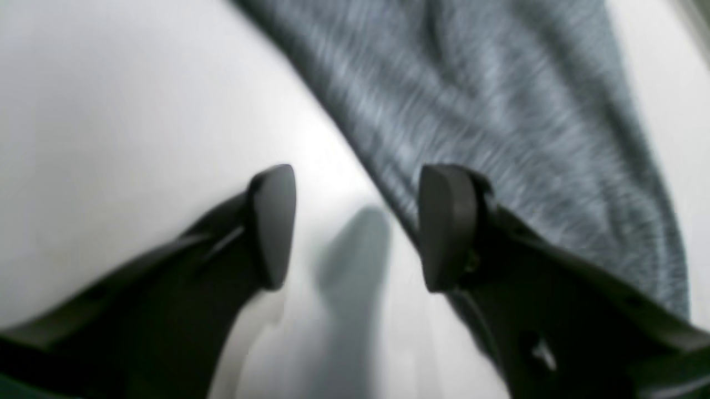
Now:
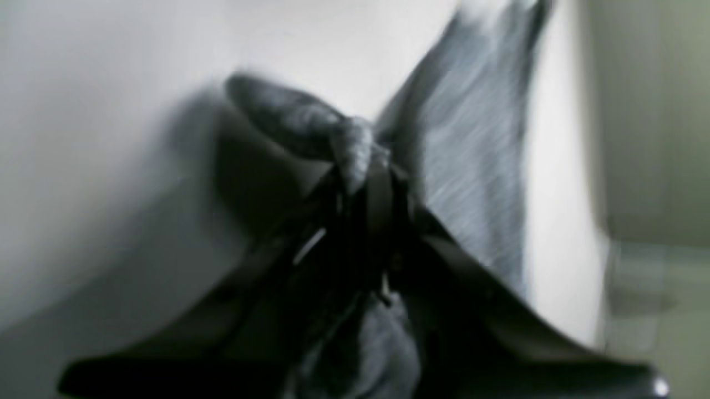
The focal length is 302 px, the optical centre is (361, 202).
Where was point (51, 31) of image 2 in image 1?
out of view
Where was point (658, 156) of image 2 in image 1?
out of view
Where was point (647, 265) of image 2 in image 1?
out of view
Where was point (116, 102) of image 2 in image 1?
out of view
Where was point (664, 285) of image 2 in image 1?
out of view
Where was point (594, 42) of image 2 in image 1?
out of view
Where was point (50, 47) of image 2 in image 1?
out of view
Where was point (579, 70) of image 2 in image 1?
out of view
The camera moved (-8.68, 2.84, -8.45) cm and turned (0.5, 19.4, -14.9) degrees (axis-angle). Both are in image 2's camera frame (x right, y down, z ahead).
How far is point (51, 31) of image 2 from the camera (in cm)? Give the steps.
Same point in image 1: out of view, so can't triangulate
Estimated depth ~ 8.6 cm
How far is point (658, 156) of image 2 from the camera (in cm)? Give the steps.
Same point in image 1: out of view, so can't triangulate
Estimated depth ~ 57.6 cm
